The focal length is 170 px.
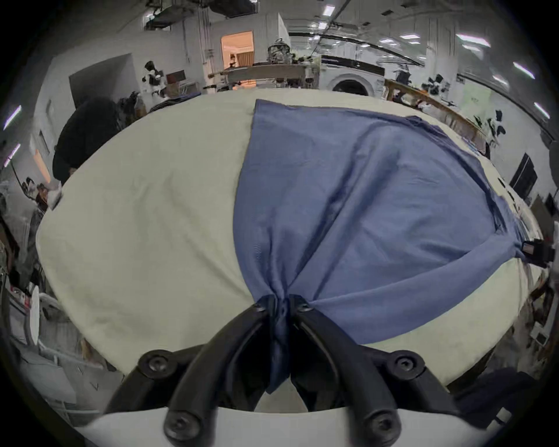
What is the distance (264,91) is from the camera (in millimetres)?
614

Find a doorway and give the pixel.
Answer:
(238, 49)

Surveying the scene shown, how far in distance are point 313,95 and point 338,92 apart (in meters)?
0.312

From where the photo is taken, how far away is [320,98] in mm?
503

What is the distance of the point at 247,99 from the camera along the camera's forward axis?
465 mm

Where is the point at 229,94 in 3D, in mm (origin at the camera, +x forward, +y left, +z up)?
(604, 235, 611)

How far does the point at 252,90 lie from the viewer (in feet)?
2.188

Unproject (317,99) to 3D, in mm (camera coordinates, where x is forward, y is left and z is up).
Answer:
(479, -137, 450)

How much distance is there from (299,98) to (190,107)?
41.4cm

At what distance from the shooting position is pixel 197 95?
2.453ft

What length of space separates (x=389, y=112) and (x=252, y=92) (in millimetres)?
594

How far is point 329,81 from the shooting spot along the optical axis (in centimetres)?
104.2

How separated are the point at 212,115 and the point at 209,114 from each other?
1.6 centimetres

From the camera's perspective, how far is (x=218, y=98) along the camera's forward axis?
0.554 meters

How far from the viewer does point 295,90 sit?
0.653 meters
